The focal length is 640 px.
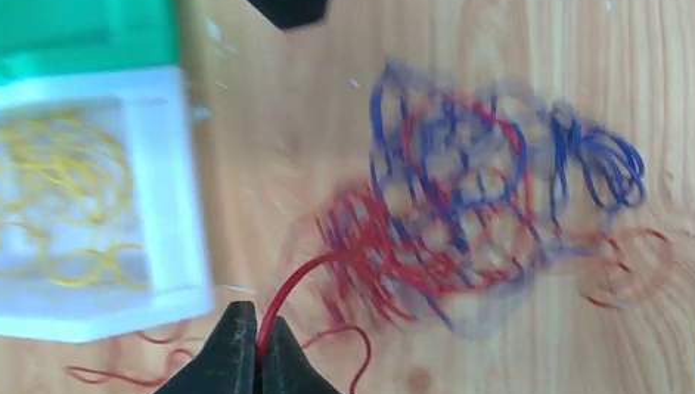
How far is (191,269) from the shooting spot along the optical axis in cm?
30.2

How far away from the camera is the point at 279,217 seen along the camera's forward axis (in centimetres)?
31.8

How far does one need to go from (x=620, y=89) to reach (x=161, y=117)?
0.627 ft

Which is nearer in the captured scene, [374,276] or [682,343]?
[682,343]

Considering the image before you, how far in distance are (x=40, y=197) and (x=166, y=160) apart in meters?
0.123

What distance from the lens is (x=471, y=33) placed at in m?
0.274

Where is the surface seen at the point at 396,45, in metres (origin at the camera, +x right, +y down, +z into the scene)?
(0.020, -0.065, 0.285)

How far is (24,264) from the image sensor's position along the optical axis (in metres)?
0.379

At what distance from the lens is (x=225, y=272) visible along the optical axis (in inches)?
13.18

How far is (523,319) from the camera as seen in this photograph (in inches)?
11.15

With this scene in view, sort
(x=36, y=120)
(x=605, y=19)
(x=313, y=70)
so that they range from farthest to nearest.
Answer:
(x=36, y=120), (x=313, y=70), (x=605, y=19)

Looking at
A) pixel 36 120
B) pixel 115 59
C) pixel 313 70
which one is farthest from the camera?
pixel 36 120

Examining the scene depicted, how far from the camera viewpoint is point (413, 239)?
296 mm

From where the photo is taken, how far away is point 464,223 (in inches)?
11.28

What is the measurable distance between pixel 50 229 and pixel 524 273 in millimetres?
269

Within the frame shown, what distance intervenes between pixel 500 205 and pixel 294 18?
160mm

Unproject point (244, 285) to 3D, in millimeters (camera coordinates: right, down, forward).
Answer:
(-55, 47, 331)

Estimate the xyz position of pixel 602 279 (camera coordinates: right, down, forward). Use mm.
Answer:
(102, 34, 270)

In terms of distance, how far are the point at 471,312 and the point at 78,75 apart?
0.665 ft

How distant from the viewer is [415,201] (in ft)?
0.960

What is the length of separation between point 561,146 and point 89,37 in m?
0.246

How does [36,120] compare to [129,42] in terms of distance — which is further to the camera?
[36,120]

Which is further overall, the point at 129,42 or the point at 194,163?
the point at 194,163
